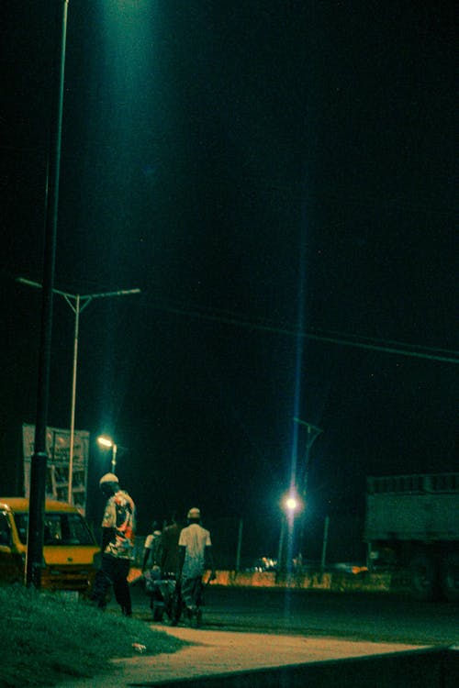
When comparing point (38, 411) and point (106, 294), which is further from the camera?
point (106, 294)

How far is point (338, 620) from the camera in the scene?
21.2 metres

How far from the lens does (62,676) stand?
967 centimetres

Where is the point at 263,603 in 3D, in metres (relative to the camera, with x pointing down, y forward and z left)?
(5.87, 28.00, -0.76)

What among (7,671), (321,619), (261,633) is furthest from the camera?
(321,619)

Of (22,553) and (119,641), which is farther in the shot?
(22,553)

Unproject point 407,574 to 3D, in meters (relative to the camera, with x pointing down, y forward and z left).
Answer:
(6.40, 34.25, -4.92)

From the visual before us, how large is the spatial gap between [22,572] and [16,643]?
9.33m

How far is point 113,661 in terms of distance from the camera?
36.2 feet

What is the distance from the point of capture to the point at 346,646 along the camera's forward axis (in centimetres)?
1381

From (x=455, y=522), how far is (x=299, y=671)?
2421cm

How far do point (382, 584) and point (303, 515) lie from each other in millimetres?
15919

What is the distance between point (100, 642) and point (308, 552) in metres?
61.0

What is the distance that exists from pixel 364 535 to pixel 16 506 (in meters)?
15.6

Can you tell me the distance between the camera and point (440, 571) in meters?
30.6

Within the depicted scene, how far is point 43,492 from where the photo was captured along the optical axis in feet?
47.1

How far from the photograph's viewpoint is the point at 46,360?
14969 millimetres

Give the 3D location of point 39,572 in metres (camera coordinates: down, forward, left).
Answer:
(2.62, 14.16, 2.18)

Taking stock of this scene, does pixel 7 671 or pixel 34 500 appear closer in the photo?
pixel 7 671

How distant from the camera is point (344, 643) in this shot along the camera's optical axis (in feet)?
47.2

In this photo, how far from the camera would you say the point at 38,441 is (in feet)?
48.6

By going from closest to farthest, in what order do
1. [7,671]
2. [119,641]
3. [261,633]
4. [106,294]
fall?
[7,671] → [119,641] → [261,633] → [106,294]

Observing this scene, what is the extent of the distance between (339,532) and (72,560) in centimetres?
3498
